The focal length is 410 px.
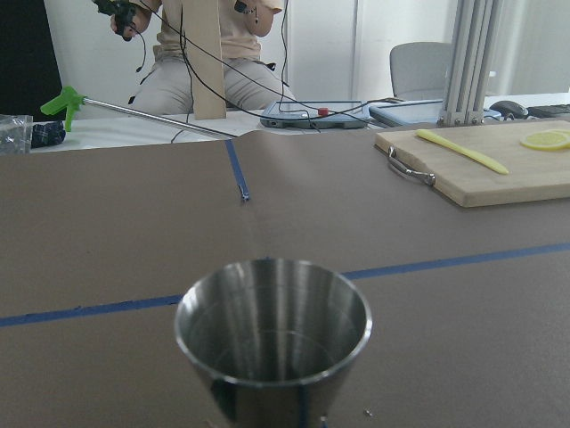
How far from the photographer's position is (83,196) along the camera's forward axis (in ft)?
1.513

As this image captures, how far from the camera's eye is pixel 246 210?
0.422 m

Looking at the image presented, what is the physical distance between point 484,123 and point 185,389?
0.661 meters

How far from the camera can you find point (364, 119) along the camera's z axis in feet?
3.612

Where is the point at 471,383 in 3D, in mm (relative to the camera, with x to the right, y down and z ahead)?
(101, 91, 224)

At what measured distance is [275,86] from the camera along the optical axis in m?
1.480

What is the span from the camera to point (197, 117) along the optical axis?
1223mm

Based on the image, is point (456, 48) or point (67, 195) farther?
point (456, 48)

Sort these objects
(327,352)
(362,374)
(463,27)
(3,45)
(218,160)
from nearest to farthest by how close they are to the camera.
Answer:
(327,352) < (362,374) < (218,160) < (463,27) < (3,45)

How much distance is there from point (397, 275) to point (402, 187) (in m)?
0.179

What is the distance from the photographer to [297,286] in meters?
0.123

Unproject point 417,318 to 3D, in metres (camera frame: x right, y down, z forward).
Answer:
(0.086, 0.067, 0.271)

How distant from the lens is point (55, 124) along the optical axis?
1008 millimetres

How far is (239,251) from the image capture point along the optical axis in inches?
13.82

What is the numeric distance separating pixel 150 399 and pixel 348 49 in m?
2.654

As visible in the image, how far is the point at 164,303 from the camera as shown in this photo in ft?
0.951

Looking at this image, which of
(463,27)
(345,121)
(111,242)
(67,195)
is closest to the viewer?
(111,242)

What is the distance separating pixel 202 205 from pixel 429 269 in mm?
235

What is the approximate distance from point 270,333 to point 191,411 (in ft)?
0.377

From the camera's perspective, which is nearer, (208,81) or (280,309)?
(280,309)

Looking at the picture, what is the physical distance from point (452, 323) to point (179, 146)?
481 mm

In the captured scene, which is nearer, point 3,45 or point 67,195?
point 67,195

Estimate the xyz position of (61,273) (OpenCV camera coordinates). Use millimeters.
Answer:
(-176, 45, 326)
